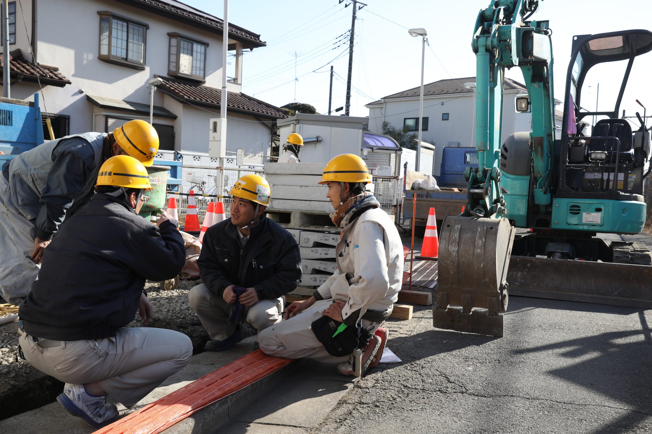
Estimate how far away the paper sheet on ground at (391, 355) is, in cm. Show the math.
Edge pixels: (380, 360), (401, 360)
True span ≈ 18.4 cm
Apparent span = 401 - 380 = 21 px
Focal length ≈ 520 px
Depth = focal length × true span / apparent span = 520 × 18.4 / 21 = 455.6 cm
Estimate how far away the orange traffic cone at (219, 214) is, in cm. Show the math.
Edge pixels: (219, 201), (217, 223)
True span ≈ 38.0 cm
Apparent span = √((219 - 217)² + (223 - 201)²) = 22 px
Depth = focal length × true span / apparent span = 520 × 38.0 / 22 = 898.2 cm
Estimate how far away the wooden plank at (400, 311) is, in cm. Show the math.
Edge pixels: (389, 315), (412, 315)
True span ≈ 25.2 cm
Apparent span = 412 - 389 = 23 px
Depth = focal length × true span / apparent span = 520 × 25.2 / 23 = 569.7 cm
